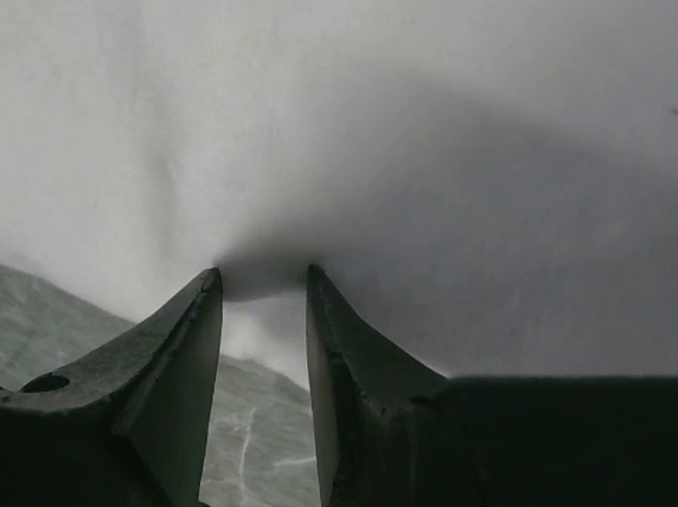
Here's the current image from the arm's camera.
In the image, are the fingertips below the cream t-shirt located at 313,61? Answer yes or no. yes
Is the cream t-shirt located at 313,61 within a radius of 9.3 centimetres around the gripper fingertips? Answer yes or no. yes
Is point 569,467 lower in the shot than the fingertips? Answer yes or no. yes
